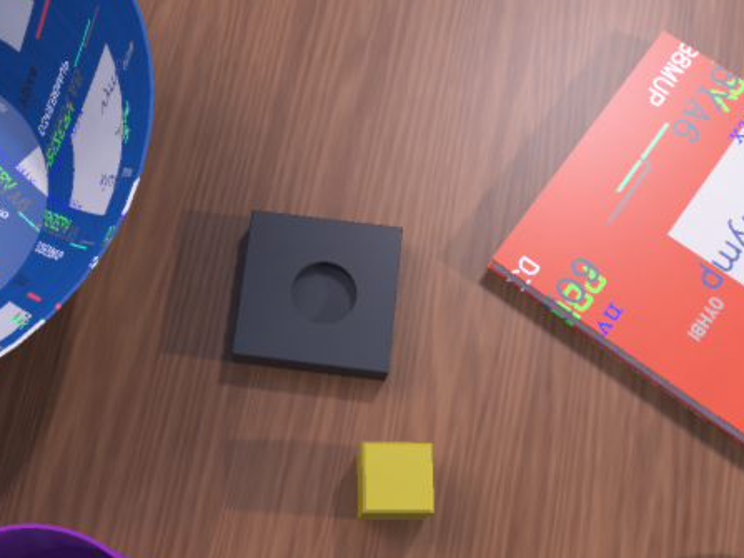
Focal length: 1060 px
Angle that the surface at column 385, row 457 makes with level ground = 0 deg
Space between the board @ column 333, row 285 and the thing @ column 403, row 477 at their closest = 3cm
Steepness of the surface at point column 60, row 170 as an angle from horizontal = 54 deg
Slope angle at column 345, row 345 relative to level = 0 deg
